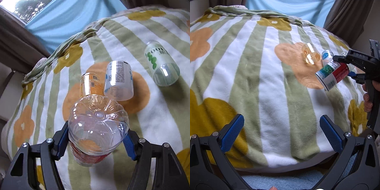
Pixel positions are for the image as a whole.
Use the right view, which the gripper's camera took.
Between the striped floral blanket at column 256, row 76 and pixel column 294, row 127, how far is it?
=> approximately 157 mm
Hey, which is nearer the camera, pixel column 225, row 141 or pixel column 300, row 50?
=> pixel column 225, row 141
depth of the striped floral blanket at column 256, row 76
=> approximately 221 mm
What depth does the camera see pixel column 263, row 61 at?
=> approximately 257 mm
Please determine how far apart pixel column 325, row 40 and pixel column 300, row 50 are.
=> approximately 312 mm
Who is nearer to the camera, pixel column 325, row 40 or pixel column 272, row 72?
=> pixel column 272, row 72
